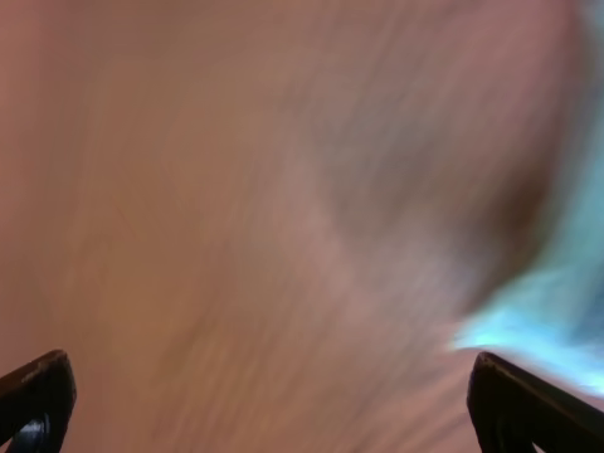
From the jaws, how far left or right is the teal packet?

Around 12cm to the right.

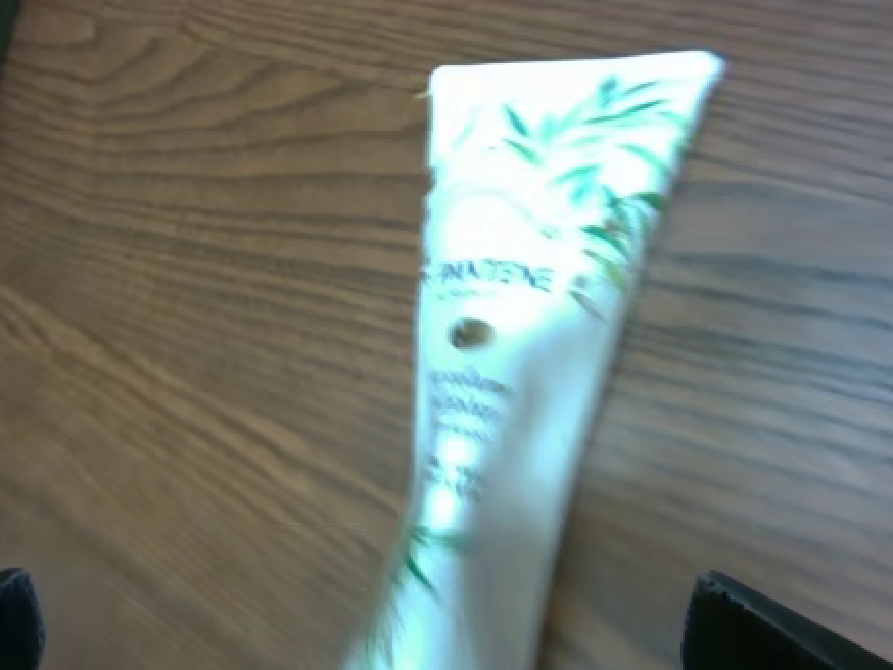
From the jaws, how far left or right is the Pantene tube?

Around 5cm to the right.

